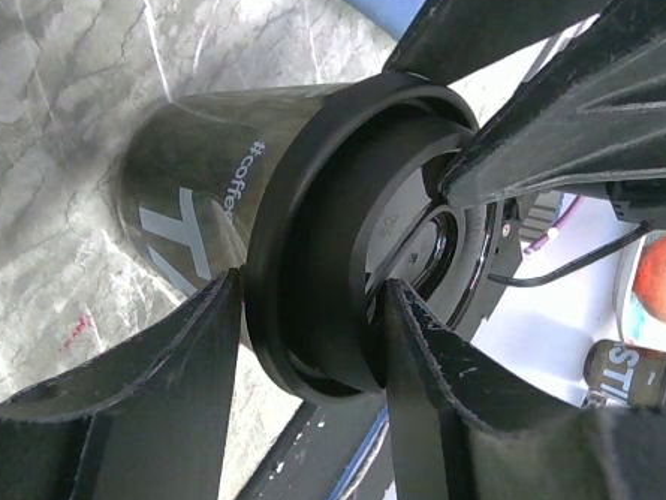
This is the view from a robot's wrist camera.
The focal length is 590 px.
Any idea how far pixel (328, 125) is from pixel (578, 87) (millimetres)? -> 52 millimeters.
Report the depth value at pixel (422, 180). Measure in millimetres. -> 136 millimeters.
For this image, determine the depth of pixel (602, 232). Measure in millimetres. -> 632 millimeters.
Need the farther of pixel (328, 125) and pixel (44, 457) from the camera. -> Pixel (328, 125).
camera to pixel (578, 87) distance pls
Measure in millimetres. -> 116 millimeters.
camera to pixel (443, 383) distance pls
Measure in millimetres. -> 83 millimeters.
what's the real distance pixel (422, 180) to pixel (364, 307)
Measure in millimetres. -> 33 millimeters.
